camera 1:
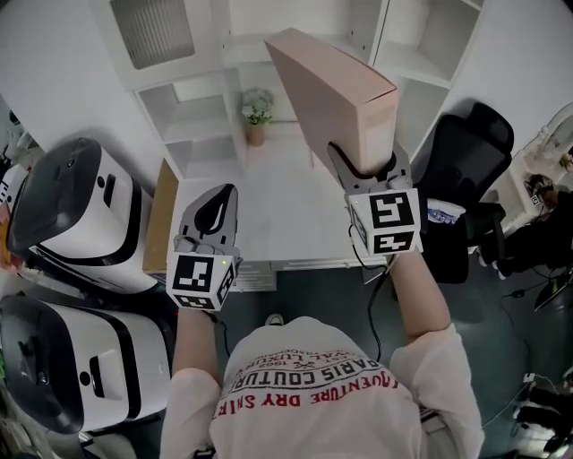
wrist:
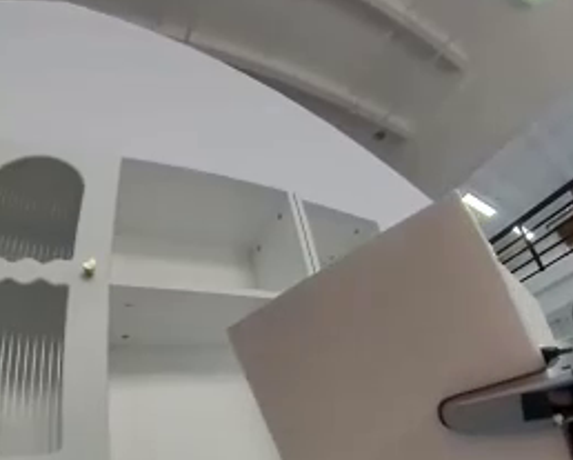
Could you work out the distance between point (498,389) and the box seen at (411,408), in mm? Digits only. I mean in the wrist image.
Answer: 66
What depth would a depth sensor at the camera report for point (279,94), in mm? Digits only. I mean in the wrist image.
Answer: 1818
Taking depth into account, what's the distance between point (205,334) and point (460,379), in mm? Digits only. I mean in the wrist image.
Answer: 549
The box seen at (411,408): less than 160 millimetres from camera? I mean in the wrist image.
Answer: no
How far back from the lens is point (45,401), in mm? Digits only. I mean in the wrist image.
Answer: 327
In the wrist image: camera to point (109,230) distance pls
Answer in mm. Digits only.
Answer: 525
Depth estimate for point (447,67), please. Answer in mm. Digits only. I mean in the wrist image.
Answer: 4839
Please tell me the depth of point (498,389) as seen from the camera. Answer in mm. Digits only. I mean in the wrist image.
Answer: 177
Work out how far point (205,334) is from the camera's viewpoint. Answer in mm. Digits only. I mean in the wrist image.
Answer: 655
